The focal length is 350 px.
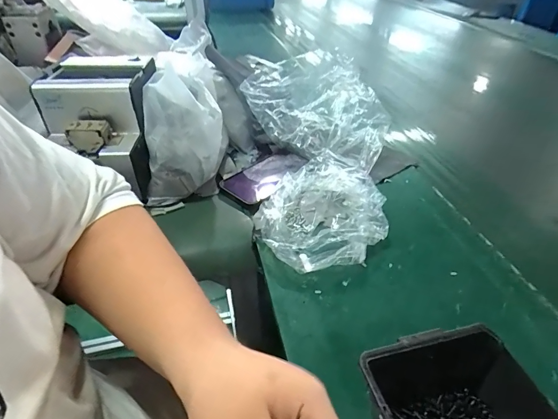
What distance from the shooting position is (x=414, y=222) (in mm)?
489

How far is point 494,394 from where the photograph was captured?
28.5 centimetres

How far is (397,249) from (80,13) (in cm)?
64.4

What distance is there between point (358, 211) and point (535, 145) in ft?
3.306

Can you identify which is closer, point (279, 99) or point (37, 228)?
point (37, 228)

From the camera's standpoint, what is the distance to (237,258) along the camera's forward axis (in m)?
0.446

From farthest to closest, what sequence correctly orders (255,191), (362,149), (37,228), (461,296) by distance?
(255,191), (362,149), (461,296), (37,228)

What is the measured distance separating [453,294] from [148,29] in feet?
2.269

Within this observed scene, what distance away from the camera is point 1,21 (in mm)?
568

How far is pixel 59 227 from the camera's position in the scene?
0.291m

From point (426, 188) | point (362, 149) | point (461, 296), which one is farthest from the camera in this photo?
point (362, 149)

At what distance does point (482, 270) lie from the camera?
413 millimetres

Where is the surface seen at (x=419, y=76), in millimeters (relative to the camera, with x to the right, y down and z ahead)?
(429, -406, 1084)

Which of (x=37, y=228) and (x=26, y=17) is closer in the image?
(x=37, y=228)

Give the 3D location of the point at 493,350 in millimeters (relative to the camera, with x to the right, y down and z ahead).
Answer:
(181, 118, 299)

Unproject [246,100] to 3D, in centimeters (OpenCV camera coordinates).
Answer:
(-5.5, -18.3, 59.8)

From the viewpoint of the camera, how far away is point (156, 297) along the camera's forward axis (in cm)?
26.9

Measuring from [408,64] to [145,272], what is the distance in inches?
45.43

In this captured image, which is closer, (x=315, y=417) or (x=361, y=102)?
(x=315, y=417)

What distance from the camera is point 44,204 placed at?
27.7cm

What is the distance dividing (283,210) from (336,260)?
9.6 cm

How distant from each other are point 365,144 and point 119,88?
394mm

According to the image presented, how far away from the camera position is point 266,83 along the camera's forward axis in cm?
57.6
